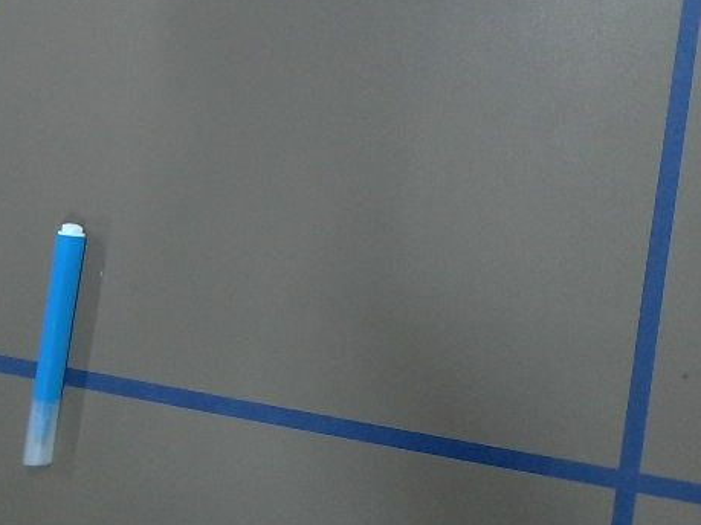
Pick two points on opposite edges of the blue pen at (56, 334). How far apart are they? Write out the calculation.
Physical size: about 13.5 cm
Edges: (37, 464), (73, 224)
Size in the image = sqrt((73 - 37)^2 + (464 - 224)^2) = 243 px
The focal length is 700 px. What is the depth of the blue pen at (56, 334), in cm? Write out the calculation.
Distance = focal length * physical size / size in the image = 700 * 13.5 / 243 = 38.9 cm
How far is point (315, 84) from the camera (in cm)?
39.3
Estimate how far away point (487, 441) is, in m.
0.37
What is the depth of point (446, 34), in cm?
38.6
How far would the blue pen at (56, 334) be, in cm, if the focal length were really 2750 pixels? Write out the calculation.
Distance = focal length * physical size / size in the image = 2750 * 13.5 / 243 = 152.8 cm
